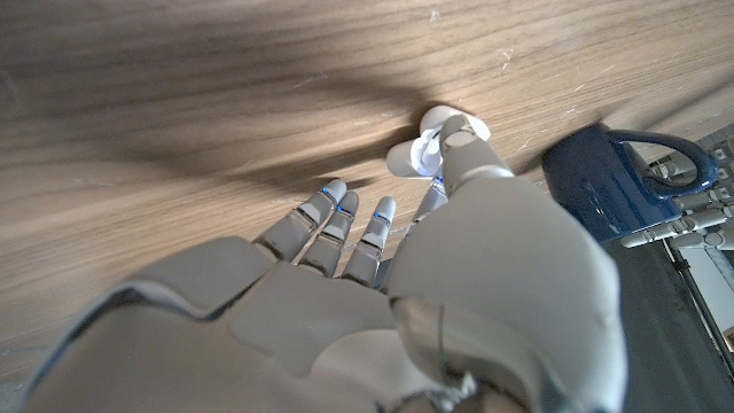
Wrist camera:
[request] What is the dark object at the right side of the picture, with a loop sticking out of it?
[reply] a blue mug
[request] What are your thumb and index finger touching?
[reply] a small white object
[request] Looking at this photo, what's the depth of the point at (420,152)? Reply in plain English.
[reply] From the lens, the point at (420,152) is about 14.4 centimeters away.
[request] Which has the larger depth value, the surface at (584,165) or the surface at (102,29)? Reply in plain English.
[reply] Looking at the surface at (584,165) and the surface at (102,29), the one further back is the surface at (584,165).
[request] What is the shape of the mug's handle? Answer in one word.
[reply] curved
